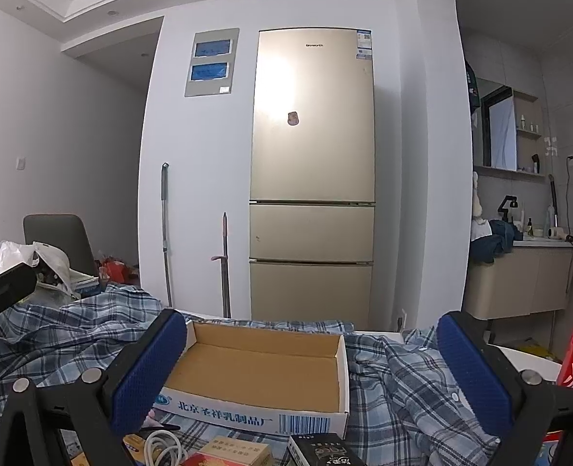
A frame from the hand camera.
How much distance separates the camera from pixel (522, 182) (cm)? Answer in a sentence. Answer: The range from the camera to pixel (522, 182) is 150.9cm.
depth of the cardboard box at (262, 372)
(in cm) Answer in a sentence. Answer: From where the picture was taken, the cardboard box at (262, 372) is about 37.4cm away.
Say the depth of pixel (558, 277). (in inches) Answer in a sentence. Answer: Pixel (558, 277) appears at a camera distance of 44.1in.
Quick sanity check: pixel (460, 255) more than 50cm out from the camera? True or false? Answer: true
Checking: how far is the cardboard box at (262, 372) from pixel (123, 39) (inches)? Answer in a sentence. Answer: As the crow flies, the cardboard box at (262, 372) to pixel (123, 39) is 114.6in.
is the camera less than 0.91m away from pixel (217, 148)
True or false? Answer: false
